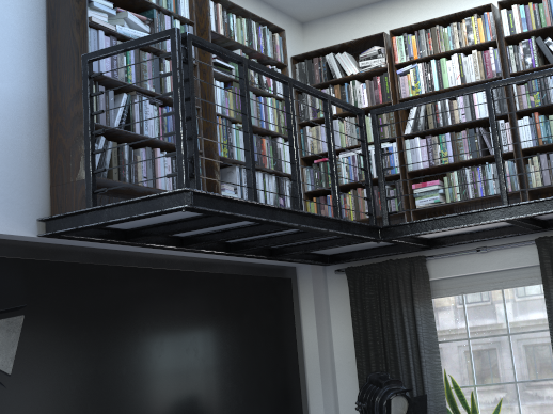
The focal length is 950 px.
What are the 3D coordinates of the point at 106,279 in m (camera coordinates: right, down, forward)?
(-0.98, 0.41, 5.62)

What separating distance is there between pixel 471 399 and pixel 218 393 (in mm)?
1765

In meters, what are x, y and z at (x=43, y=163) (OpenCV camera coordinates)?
(-1.24, -0.24, 5.14)

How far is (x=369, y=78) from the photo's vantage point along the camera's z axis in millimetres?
7560

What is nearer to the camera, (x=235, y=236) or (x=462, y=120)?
(x=235, y=236)

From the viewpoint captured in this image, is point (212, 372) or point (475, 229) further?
point (475, 229)

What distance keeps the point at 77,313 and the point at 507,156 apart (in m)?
3.29

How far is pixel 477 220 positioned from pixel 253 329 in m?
1.82

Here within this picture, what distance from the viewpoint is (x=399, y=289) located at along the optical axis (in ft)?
23.9

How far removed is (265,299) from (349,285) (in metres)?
0.79

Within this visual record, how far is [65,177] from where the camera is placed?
510 cm

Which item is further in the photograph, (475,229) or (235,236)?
(475,229)

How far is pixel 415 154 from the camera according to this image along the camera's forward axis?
714cm

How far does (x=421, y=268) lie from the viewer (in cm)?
720

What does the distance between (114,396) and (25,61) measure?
1.94 meters

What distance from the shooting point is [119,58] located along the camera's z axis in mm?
5384

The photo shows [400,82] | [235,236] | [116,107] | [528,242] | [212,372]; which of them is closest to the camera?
[116,107]

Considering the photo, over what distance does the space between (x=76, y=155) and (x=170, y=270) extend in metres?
1.32

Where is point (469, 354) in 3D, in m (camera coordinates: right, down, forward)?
(1.45, 1.11, 7.19)

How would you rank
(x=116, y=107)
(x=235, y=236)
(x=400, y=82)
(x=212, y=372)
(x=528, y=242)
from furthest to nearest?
(x=400, y=82) → (x=528, y=242) → (x=212, y=372) → (x=235, y=236) → (x=116, y=107)

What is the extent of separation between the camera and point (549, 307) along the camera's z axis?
264 inches

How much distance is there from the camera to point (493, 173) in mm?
6811

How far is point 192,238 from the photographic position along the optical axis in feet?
19.6
